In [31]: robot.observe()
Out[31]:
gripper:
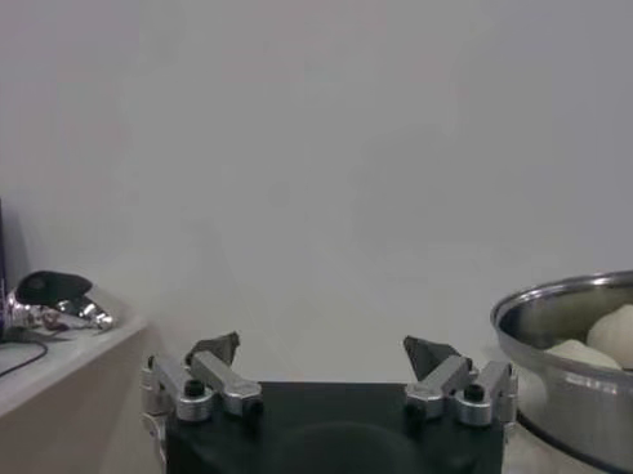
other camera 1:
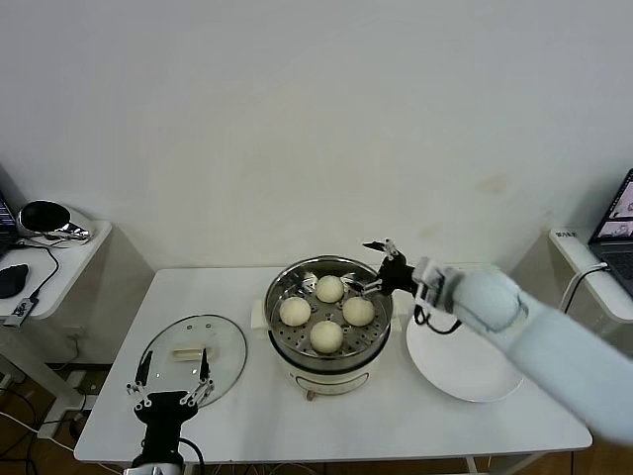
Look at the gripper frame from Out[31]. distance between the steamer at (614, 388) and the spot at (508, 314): 17.3 cm
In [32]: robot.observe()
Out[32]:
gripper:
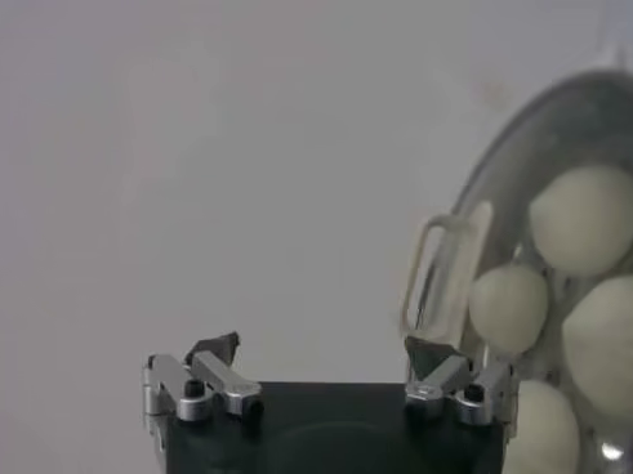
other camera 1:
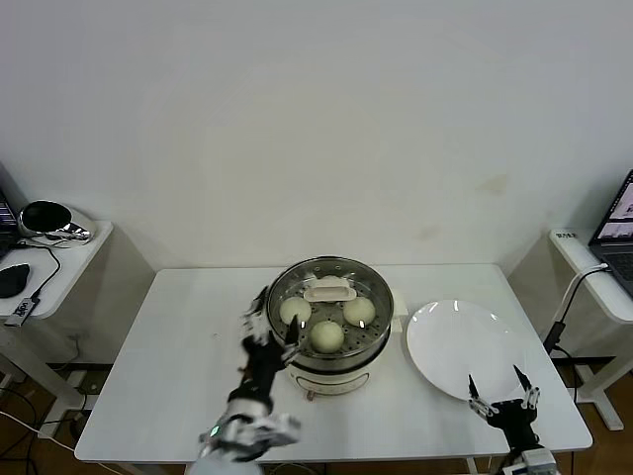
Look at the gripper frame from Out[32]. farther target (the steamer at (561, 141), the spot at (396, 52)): the spot at (396, 52)
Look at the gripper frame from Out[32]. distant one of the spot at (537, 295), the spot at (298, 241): the spot at (298, 241)
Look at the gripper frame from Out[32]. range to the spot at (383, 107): 62.9 cm
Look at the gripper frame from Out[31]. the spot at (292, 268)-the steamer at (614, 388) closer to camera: the steamer at (614, 388)
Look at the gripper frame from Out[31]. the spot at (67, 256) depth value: 77.0 cm
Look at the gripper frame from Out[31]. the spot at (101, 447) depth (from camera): 79.9 cm
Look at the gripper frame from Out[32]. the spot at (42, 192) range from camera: 60.4 cm
